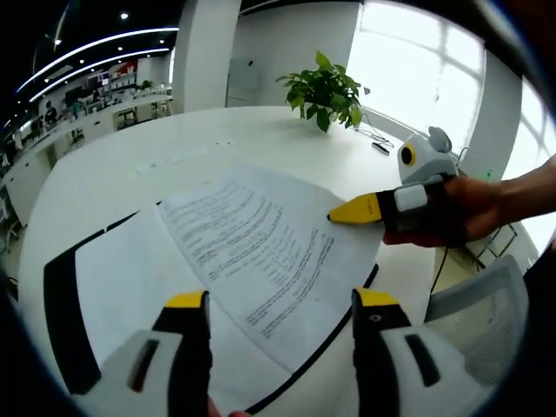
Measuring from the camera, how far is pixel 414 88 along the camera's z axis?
135.2cm

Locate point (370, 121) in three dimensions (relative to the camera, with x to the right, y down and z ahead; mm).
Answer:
(1125, -1083, 1888)

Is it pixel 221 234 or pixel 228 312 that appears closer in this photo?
pixel 228 312

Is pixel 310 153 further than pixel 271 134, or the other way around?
pixel 271 134

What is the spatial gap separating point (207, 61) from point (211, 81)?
1.150 ft

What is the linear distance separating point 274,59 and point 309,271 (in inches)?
122.92

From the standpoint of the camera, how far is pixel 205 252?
0.676ft

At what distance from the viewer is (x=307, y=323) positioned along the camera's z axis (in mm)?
158

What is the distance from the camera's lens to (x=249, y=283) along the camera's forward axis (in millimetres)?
186

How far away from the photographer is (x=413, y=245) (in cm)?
28.4

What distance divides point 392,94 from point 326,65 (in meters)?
1.686

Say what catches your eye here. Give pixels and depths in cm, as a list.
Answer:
- raised page (260, 253): 22.1 cm

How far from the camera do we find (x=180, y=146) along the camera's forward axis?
45.5 centimetres

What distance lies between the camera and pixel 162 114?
11.536ft

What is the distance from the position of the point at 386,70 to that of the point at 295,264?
2.502 m

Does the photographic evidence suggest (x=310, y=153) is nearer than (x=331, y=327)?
No

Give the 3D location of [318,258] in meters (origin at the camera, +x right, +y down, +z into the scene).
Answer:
(0.049, 0.063, 0.222)

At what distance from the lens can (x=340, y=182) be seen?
0.417 meters
